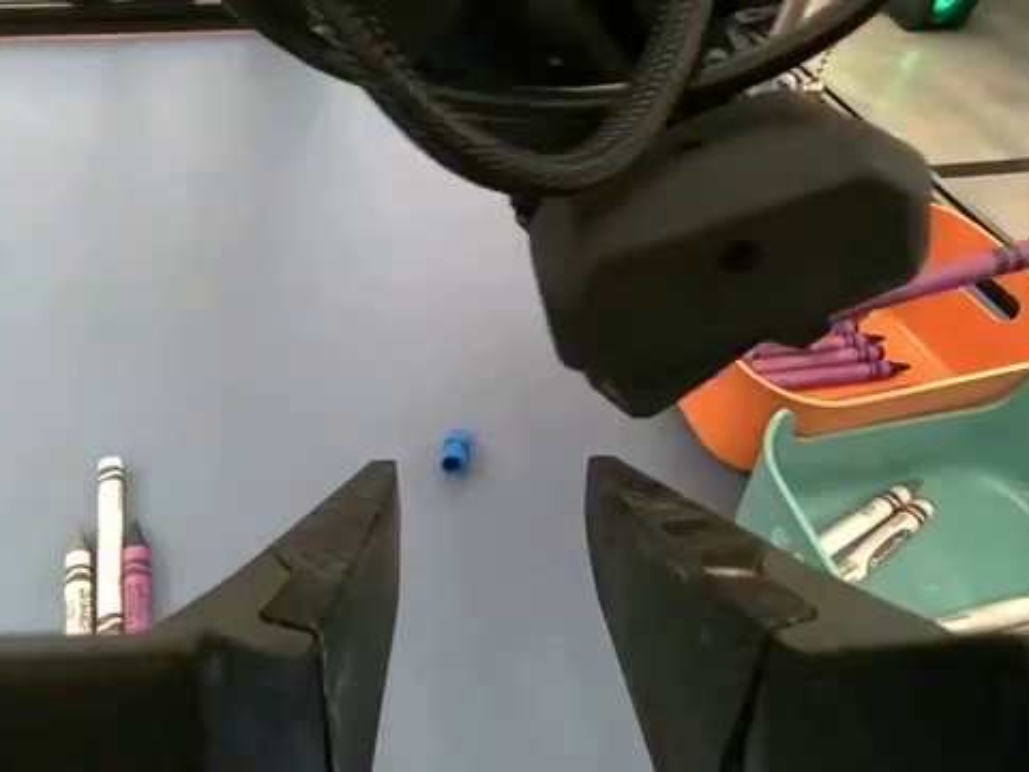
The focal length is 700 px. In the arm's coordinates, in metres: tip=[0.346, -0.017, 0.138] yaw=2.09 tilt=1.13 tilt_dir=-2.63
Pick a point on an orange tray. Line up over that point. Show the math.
Orange tray: at (972, 352)
Spot straight below the gripper: (442, 767)
Offset right in the image: about 0.239 m
Offset up in the image: about 0.165 m
Image right, in the arm's axes = (cos(yaw), sin(yaw)) = (cos(2.09), sin(2.09)) = (-0.496, 0.868)
Image up, in the arm's axes = (-sin(yaw), cos(yaw)) = (-0.868, -0.496)
Move = offset right * image right + offset up * image up = 0.239 * (-0.496, 0.868) + 0.165 * (-0.868, -0.496) = (-0.262, 0.126) m
New position = tip + move = (0.346, -0.017) + (-0.262, 0.126) = (0.084, 0.109) m
Distance to move = sqrt((-0.262)^2 + 0.126^2) = 0.291 m
Lined up to begin with (within 0.02 m)? 0.291 >= 0.02, so no
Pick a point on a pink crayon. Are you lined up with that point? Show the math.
Pink crayon: at (133, 545)
Spot straight below the gripper: (442, 767)
Offset right in the image: about -0.110 m
Offset up in the image: about 0.067 m
Image right, in the arm's axes = (cos(yaw), sin(yaw)) = (cos(2.09), sin(2.09)) = (-0.496, 0.868)
Image up, in the arm's axes = (-sin(yaw), cos(yaw)) = (-0.868, -0.496)
Move = offset right * image right + offset up * image up = -0.110 * (-0.496, 0.868) + 0.067 * (-0.868, -0.496) = (-0.004, -0.129) m
New position = tip + move = (0.346, -0.017) + (-0.004, -0.129) = (0.342, -0.146) m
Distance to move = sqrt((-0.004)^2 + (-0.129)^2) = 0.129 m
Lined up (within 0.02 m)? 0.129 >= 0.02, so no
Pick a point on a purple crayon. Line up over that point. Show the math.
Purple crayon: at (871, 372)
Spot straight below the gripper: (442, 767)
Offset right in the image: about 0.198 m
Offset up in the image: about 0.163 m
Image right, in the arm's axes = (cos(yaw), sin(yaw)) = (cos(2.09), sin(2.09)) = (-0.496, 0.868)
Image up, in the arm's axes = (-sin(yaw), cos(yaw)) = (-0.868, -0.496)
Move = offset right * image right + offset up * image up = 0.198 * (-0.496, 0.868) + 0.163 * (-0.868, -0.496) = (-0.240, 0.091) m
New position = tip + move = (0.346, -0.017) + (-0.240, 0.091) = (0.106, 0.074) m
Distance to move = sqrt((-0.240)^2 + 0.091^2) = 0.257 m
Lined up to begin with (within 0.02 m)? 0.257 >= 0.02, so no
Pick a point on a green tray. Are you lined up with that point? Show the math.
Green tray: at (1010, 459)
Spot straight below the gripper: (442, 767)
Offset right in the image: about 0.230 m
Offset up in the image: about 0.110 m
Image right, in the arm's axes = (cos(yaw), sin(yaw)) = (cos(2.09), sin(2.09)) = (-0.496, 0.868)
Image up, in the arm's axes = (-sin(yaw), cos(yaw)) = (-0.868, -0.496)
Move = offset right * image right + offset up * image up = 0.230 * (-0.496, 0.868) + 0.110 * (-0.868, -0.496) = (-0.210, 0.145) m
New position = tip + move = (0.346, -0.017) + (-0.210, 0.145) = (0.136, 0.128) m
Distance to move = sqrt((-0.210)^2 + 0.145^2) = 0.255 m
Lined up (within 0.02 m)? 0.255 >= 0.02, so no
